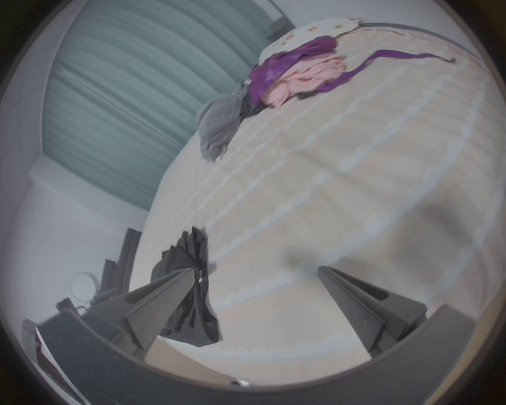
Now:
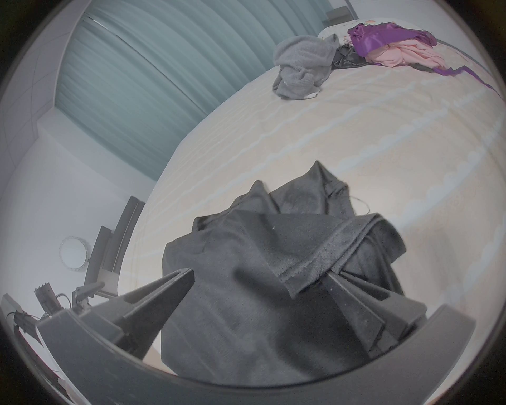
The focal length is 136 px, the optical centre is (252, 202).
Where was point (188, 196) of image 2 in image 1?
[164, 235]
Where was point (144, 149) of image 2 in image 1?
[133, 184]
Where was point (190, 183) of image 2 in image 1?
[165, 224]
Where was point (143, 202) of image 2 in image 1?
[140, 232]
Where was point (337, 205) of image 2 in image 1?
[198, 247]
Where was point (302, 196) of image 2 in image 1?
[189, 243]
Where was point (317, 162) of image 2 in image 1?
[194, 226]
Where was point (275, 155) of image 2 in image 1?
[193, 213]
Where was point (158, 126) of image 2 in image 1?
[141, 163]
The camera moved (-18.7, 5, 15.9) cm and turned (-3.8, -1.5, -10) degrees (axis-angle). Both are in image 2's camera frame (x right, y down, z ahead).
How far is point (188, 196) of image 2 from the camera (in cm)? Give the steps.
Match in image 1: (164, 235)
Lens distortion: too large to triangulate
Estimated depth ≈ 33.3 cm
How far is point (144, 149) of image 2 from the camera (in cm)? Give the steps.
Match in image 1: (133, 184)
Lens distortion: too large to triangulate
Estimated depth ≈ 161.6 cm
